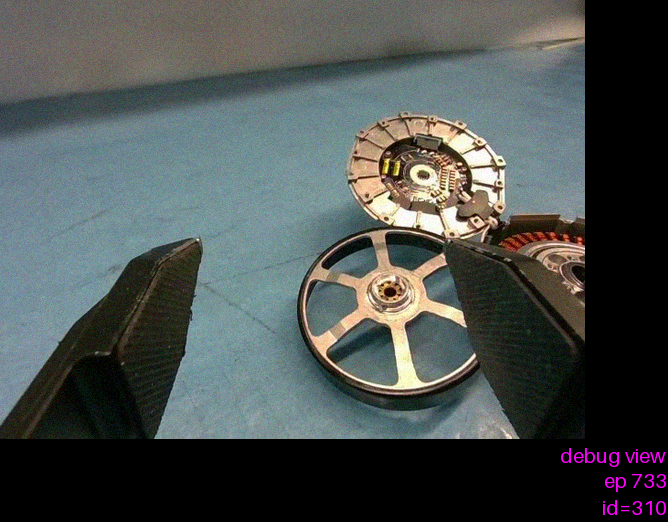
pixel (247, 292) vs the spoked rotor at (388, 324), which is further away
Pixel (247, 292)
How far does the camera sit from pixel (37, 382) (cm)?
5.5 cm
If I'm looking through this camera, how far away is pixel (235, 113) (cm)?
47.3 cm
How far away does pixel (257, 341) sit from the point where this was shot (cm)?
19.1 cm
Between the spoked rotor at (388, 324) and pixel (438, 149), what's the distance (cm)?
12.8 cm
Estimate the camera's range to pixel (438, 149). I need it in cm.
22.6 cm
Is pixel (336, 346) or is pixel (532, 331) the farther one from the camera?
Pixel (336, 346)
